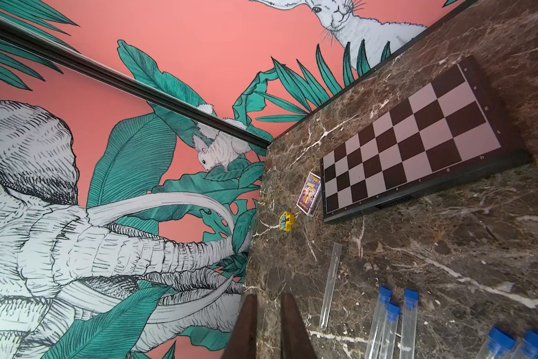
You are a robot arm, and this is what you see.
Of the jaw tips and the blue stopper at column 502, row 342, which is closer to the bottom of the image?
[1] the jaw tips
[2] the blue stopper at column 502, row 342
2
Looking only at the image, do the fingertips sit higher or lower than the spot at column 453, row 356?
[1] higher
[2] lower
1
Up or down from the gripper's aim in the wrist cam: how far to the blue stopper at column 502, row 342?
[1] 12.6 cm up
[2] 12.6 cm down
2
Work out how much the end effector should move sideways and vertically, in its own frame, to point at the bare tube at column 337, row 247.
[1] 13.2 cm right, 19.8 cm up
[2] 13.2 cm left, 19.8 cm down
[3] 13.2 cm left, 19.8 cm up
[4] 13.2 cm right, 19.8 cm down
4
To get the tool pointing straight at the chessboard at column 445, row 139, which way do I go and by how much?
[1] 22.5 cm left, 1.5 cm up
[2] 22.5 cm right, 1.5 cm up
2
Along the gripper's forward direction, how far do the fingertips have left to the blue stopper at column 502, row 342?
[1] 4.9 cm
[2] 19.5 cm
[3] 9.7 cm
1
